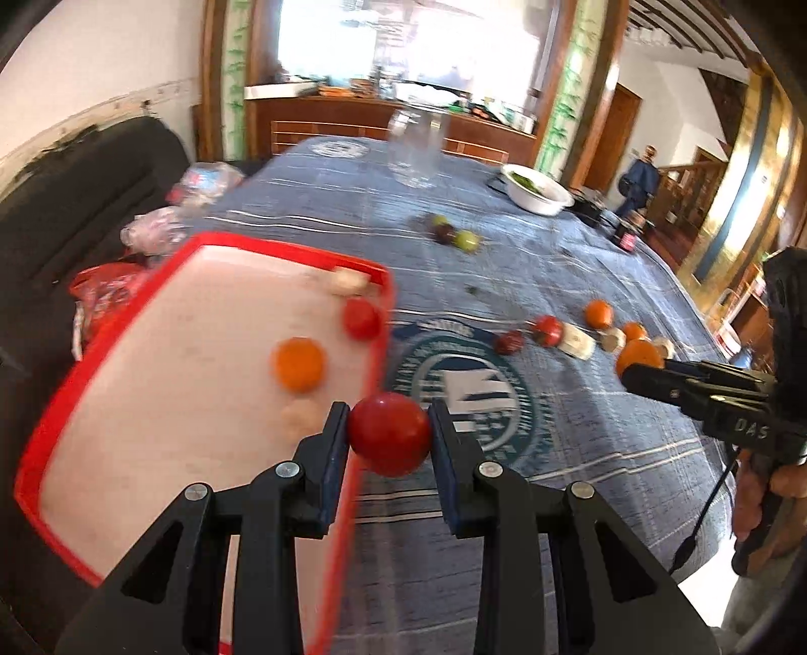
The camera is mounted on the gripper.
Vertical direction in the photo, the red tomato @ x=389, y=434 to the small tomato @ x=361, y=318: up.
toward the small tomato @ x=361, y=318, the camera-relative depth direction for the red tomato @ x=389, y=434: farther
